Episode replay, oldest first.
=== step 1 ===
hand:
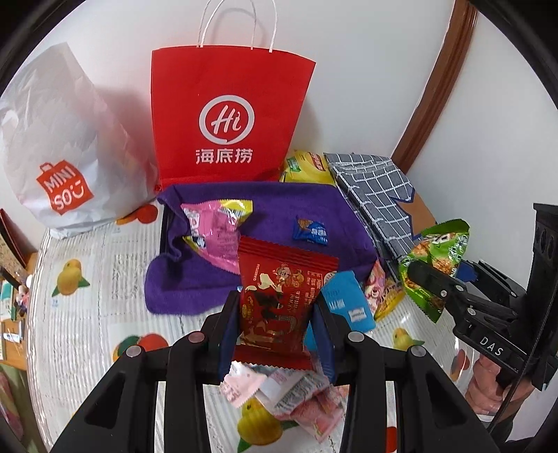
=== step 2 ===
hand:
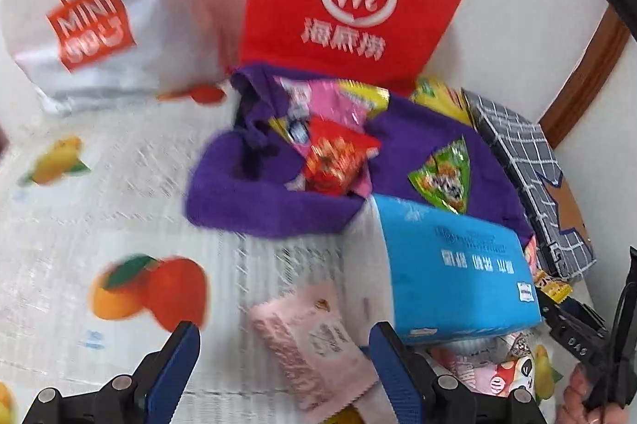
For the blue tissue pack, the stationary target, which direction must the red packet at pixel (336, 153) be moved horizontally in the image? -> right
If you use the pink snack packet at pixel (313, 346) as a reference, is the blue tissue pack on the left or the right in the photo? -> right
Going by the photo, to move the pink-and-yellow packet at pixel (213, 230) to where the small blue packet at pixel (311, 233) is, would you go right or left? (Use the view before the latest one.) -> right
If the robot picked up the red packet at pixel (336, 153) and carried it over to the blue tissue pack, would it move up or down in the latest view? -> down
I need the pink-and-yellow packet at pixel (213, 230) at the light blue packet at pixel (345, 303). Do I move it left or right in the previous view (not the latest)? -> right
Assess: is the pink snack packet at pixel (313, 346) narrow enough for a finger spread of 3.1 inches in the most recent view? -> Yes.
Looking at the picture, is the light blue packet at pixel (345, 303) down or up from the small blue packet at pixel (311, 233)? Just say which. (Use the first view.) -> down
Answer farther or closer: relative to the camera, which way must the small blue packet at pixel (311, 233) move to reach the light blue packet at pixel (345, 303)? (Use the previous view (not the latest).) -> closer
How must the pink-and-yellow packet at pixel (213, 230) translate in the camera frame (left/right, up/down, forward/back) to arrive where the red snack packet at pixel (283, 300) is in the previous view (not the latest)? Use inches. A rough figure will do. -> right by 3, down by 2, back by 6
